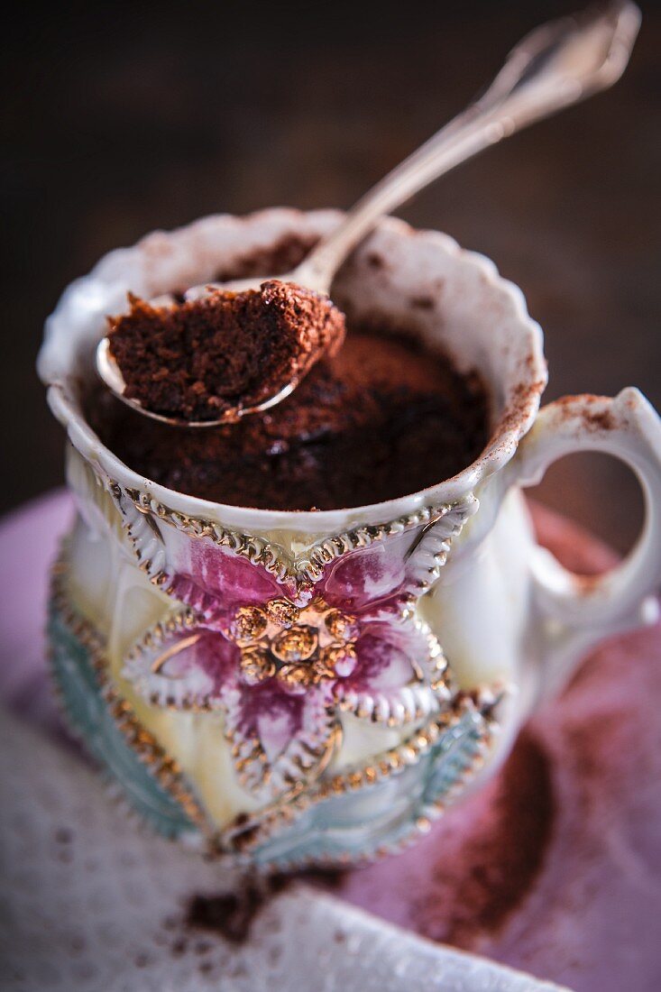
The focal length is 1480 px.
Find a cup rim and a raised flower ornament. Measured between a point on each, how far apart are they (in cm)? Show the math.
Cup rim: pixel (264, 517), depth ≈ 21.6 cm
Raised flower ornament: pixel (296, 643), depth ≈ 23.1 cm
Offset across the image ≈ 2.0 cm
Depth offset = 23.1 - 21.6 = 1.5 cm
Total distance = sqrt(offset across the image^2 + depth offset^2) = sqrt(2.0^2 + 1.5^2) = 2.5 cm
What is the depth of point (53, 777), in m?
0.29
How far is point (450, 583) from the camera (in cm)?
23.9
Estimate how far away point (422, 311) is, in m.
0.28
